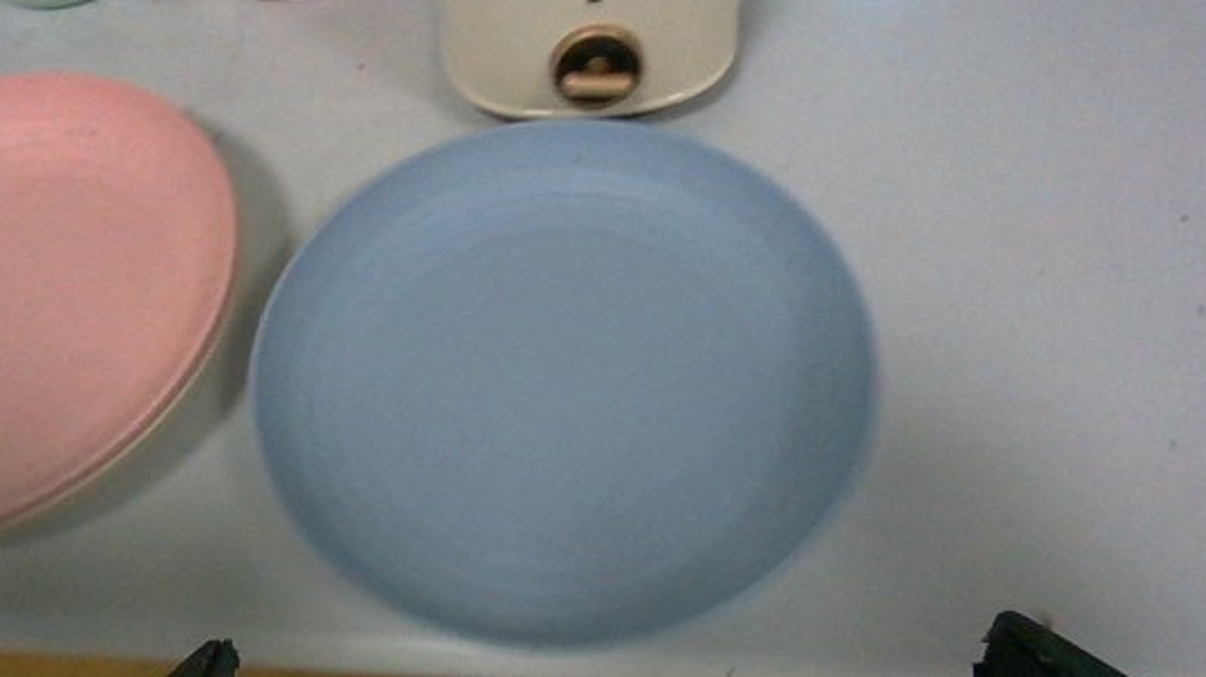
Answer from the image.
The estimated width of the blue plate is 22.4 centimeters.
